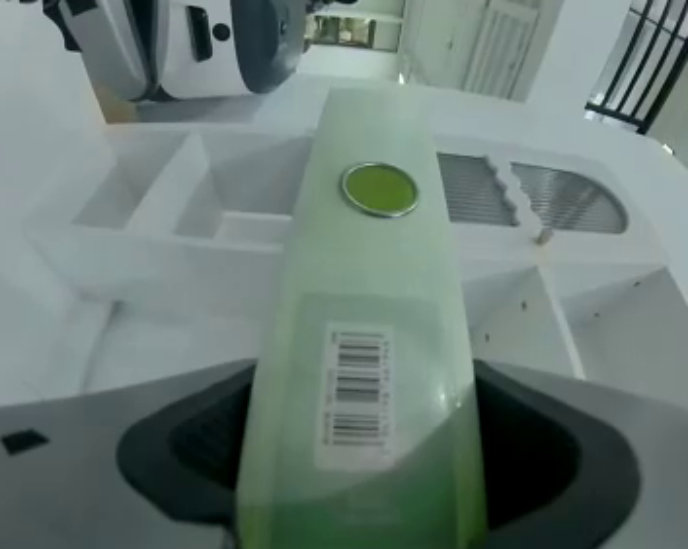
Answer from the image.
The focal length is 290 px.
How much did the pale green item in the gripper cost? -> I can't tell its price from the photo.
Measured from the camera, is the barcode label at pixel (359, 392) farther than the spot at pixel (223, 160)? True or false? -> false
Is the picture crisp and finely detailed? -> No, it's rather soft and blurry, with little fine detail.
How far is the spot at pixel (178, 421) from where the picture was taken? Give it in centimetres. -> 6.4 centimeters
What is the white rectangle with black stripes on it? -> It's a barcode label.
